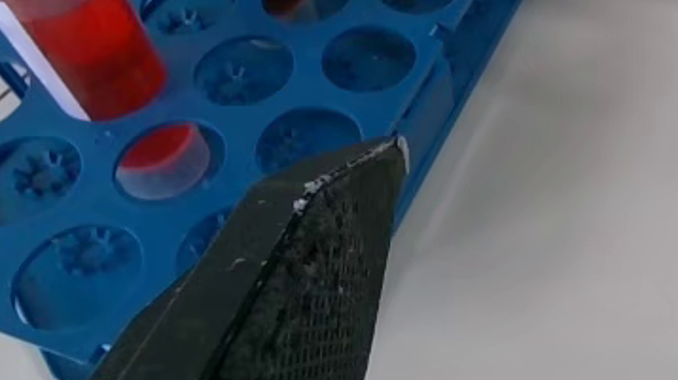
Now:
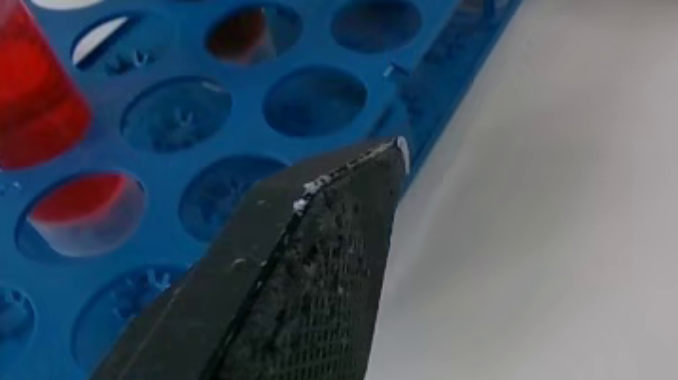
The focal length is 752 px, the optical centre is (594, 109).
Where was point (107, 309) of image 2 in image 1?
[198, 243]
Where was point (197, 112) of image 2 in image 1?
[259, 68]
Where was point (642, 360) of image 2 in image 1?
[666, 288]
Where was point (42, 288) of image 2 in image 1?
[142, 225]
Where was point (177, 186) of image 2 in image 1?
[251, 135]
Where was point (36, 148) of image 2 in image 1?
[123, 101]
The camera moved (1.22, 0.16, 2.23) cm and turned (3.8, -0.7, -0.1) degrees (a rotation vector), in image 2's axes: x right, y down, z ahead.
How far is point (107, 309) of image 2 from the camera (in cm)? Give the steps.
Same point in image 1: (198, 243)
Lens distortion: too large to triangulate
Depth by eye: about 17.7 cm
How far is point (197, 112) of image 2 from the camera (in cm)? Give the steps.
Same point in image 1: (259, 68)
Lens distortion: small
Corrected for the turn = (259, 68) rotated by (-3.8, 0.7, 0.1) degrees = (270, 117)
Parallax in x = 270 - 197 = 73 px
Pixels from centre = 270 - 594 = -324 px
Depth = (focal length * move right - pixels from centre * move ahead) / parallax = (752 * 1.22 - (-324) * 2.23) / 73 = (917.44 - (-722.52)) / 73 = 1639.96 / 73 = 22.5 cm
